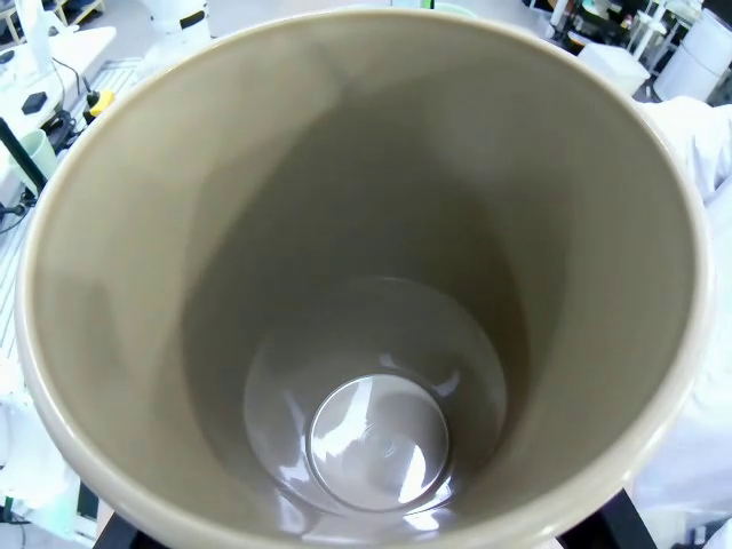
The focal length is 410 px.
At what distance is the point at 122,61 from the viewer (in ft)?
2.811

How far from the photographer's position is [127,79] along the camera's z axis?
80.7cm

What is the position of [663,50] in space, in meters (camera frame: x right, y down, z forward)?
(2.301, -1.821, 2.232)

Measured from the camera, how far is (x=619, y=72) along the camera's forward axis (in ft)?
6.065

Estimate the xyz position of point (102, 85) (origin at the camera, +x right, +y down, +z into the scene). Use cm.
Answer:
(-66.9, -50.5, 80.4)

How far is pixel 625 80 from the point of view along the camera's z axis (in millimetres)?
1907

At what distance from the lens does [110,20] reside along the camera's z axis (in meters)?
2.199

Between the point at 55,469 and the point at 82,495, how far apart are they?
54mm

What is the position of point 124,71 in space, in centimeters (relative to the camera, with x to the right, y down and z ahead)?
(-62.4, -54.8, 83.0)

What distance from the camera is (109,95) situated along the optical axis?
2.247 ft

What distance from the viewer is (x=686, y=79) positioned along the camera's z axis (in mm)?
2003

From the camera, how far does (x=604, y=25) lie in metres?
2.041

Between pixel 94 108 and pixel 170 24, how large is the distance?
231 millimetres

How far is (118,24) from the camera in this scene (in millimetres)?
2158
